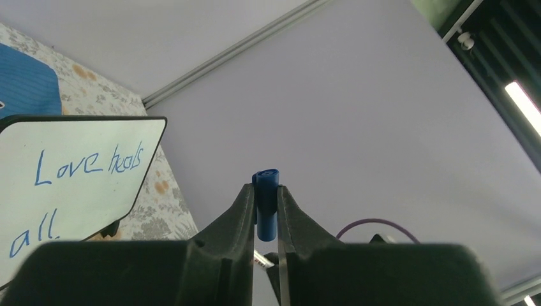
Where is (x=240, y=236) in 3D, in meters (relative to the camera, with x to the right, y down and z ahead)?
(-0.009, 0.024, 0.081)

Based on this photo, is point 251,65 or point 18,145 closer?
point 18,145

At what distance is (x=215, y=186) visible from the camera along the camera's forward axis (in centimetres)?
90.9

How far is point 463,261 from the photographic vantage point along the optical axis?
33 millimetres

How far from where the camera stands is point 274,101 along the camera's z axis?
3.011ft

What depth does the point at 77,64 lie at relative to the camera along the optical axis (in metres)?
0.69

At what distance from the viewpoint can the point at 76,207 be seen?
0.36 metres

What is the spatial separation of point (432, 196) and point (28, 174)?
0.90 m

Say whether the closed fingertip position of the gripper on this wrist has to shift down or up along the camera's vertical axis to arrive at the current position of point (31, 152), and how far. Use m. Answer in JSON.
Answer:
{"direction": "up", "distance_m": 0.022}

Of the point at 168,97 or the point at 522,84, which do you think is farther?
the point at 522,84

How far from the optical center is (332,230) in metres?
0.83

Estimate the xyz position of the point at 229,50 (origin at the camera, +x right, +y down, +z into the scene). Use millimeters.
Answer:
(-147, -364, 945)

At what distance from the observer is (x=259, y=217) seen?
0.14m

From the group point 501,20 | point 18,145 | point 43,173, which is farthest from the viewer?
point 501,20

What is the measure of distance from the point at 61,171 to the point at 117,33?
0.52 m

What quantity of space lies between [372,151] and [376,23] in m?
0.42

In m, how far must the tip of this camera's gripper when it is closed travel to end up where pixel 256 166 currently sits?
0.75

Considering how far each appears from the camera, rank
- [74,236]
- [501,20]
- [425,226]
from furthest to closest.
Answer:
[501,20]
[425,226]
[74,236]

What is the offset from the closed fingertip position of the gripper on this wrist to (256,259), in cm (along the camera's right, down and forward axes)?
(-1.1, 7.4, 9.6)

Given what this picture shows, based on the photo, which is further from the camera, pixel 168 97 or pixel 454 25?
pixel 454 25

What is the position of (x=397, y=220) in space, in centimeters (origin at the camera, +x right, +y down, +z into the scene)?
(37.2, 19.1, 80.9)

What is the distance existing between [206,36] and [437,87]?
2.386ft

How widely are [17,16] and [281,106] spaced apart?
0.66 metres

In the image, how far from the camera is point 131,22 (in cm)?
67.2

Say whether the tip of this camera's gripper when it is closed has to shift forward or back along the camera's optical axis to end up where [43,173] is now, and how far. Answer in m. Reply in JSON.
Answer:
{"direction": "forward", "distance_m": 0.129}

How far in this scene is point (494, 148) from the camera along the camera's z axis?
786 mm

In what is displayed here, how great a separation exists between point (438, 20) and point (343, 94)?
2.02m
